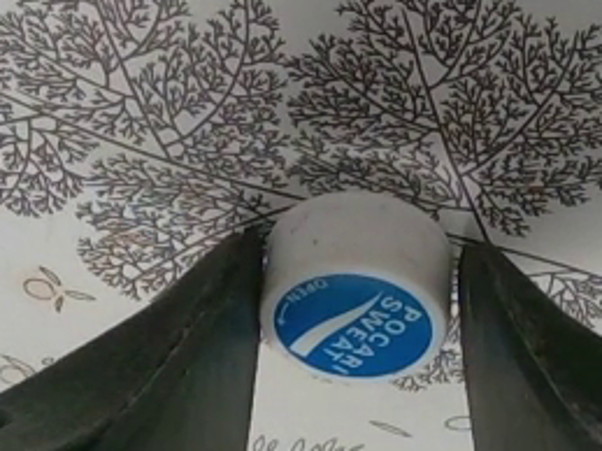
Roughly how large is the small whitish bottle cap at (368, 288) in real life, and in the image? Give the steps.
Actual size ≈ 2.8 cm
Endpoints: (266, 279), (448, 295)
Apparent size = sqrt((448 - 266)^2 + (295 - 279)^2) = 183 px
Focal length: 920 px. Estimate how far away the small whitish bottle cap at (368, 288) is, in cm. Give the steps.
Depth = focal length * actual size / apparent size = 920 * 2.8 / 183 = 14.1 cm
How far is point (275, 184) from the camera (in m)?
0.143
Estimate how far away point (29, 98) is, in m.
0.136
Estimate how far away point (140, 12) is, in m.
0.125
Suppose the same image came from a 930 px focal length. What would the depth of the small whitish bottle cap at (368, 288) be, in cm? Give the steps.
Depth = focal length * actual size / apparent size = 930 * 2.8 / 183 = 14.2 cm
